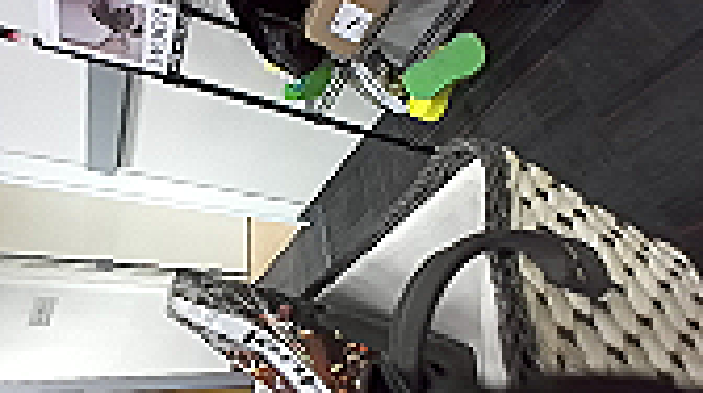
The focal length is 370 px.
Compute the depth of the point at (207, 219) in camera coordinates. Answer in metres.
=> 2.561
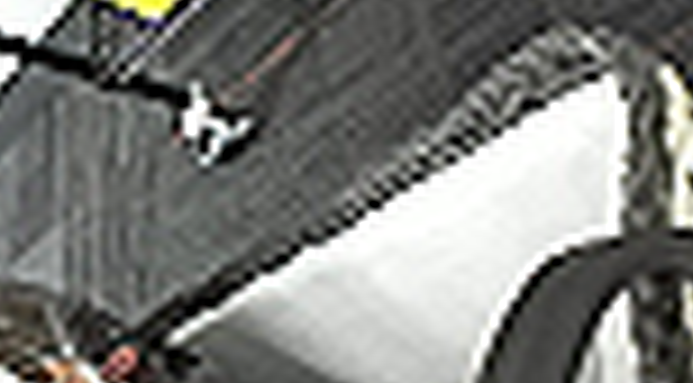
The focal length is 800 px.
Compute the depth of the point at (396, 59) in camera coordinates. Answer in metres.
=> 0.878
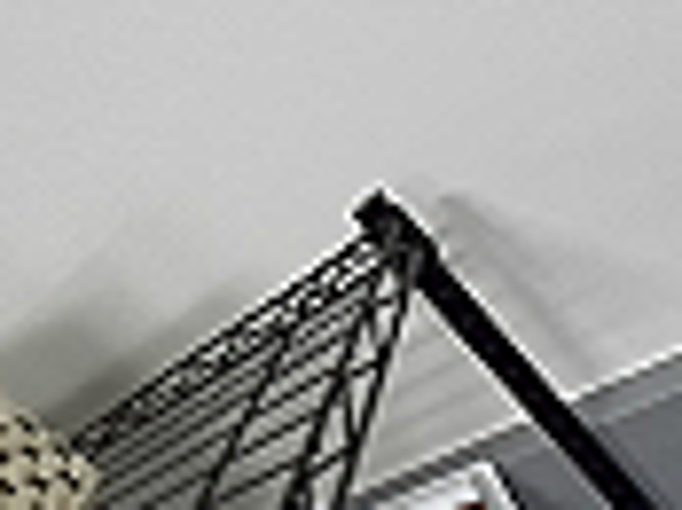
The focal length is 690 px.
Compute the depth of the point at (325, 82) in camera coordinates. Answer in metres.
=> 0.471
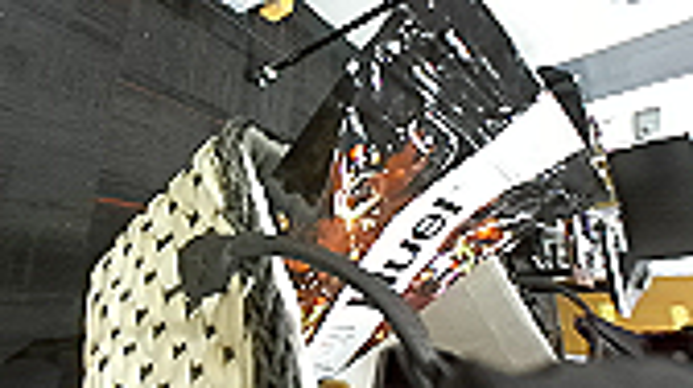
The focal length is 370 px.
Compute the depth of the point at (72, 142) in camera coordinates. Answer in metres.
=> 0.862
